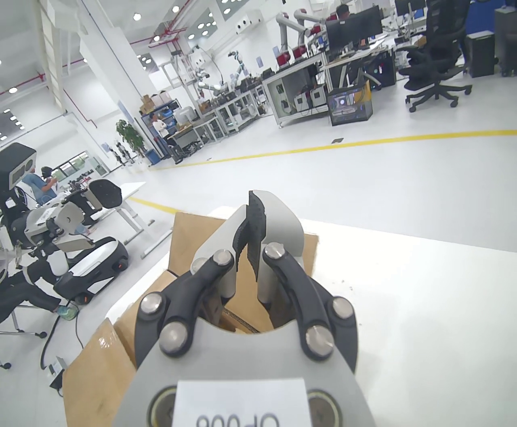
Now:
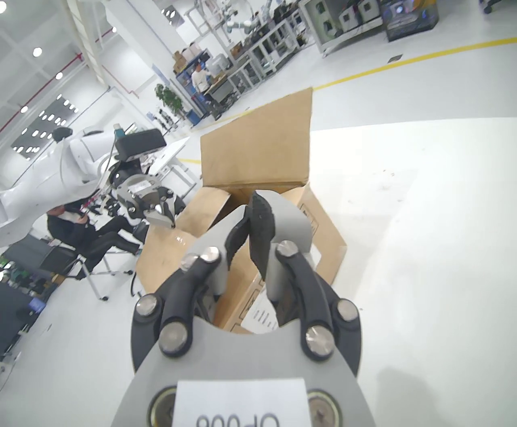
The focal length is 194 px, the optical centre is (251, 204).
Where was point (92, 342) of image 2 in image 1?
out of view
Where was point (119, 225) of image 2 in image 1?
[39, 271]
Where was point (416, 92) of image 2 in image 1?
[355, 173]
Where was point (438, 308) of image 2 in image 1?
out of view
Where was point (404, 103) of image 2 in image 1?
[346, 180]
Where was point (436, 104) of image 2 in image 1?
[372, 185]
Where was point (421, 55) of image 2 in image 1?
[359, 141]
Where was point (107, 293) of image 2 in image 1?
[10, 359]
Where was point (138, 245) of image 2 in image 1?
[58, 300]
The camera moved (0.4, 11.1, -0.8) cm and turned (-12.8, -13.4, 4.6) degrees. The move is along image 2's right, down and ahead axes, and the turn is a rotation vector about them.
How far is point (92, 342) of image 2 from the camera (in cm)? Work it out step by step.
Match in image 1: out of view, so can't triangulate
Estimated depth ≈ 171.2 cm
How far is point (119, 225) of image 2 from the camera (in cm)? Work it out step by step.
Match in image 1: (39, 271)
Lens distortion: too large to triangulate
Estimated depth ≈ 214.7 cm
